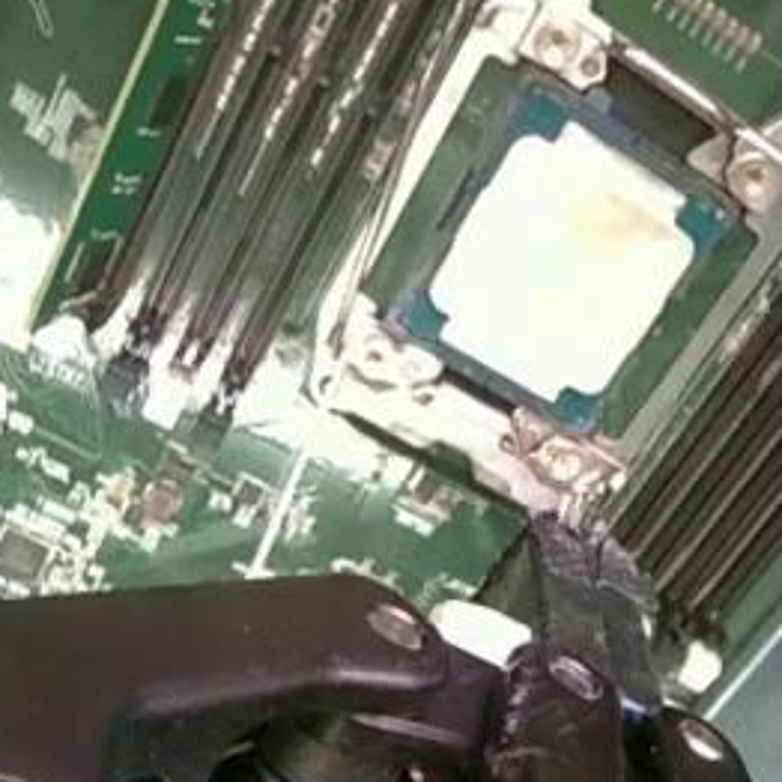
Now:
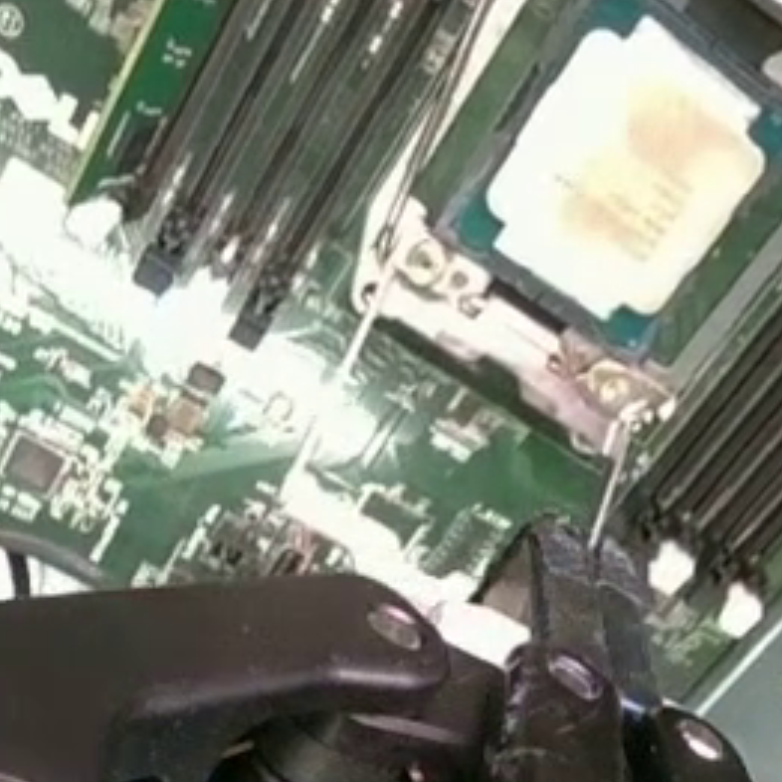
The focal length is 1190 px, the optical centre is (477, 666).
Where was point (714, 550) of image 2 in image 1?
[672, 610]
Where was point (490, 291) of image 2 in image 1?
[441, 378]
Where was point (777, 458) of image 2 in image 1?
[728, 520]
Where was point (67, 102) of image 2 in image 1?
[31, 223]
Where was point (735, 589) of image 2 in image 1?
[694, 647]
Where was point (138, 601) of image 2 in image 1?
on the gripper
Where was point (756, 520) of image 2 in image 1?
[713, 579]
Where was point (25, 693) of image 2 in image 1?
on the gripper
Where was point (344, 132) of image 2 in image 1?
[293, 239]
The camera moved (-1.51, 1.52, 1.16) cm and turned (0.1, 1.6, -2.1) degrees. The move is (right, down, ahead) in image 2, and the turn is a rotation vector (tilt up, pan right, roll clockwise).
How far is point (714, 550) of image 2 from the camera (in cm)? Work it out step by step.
Match in image 1: (672, 610)
Lens distortion: small
Without the rotation = (672, 610) rotated by (-0.1, -1.6, 2.1) degrees = (640, 619)
Disparity in x = 640 - 714 = -74 px
Pixels from centre = 640 - 477 = 163 px
Depth = (focal length · move right - pixels from centre · move ahead) / disparity = (1190 · (-1.51) - 163 · 1.16) / (-74) = (-1796.9 - 189.08) / (-74) = -1985.98 / (-74) = 26.8 cm
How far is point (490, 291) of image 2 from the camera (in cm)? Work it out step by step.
Match in image 1: (441, 378)
Lens distortion: small
Without the rotation = (441, 378) rotated by (-0.1, -1.6, 2.1) degrees = (418, 378)
Disparity in y = 378 - 291 = 87 px
Pixels from centre = 378 - 666 = -288 px
Depth = (focal length · move down - pixels from centre · move ahead) / disparity = (1190 · 1.52 - (-288) · 1.16) / 87 = (1808.8 - (-334.08)) / 87 = 2142.88 / 87 = 24.6 cm
